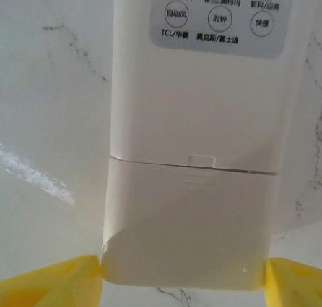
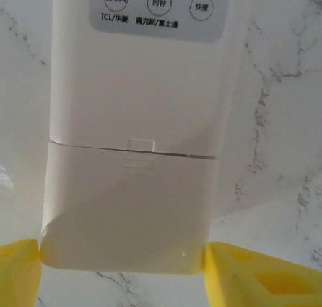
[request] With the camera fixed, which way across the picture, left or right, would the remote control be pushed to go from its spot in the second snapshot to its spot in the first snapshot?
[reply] right
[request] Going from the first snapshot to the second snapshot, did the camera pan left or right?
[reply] right
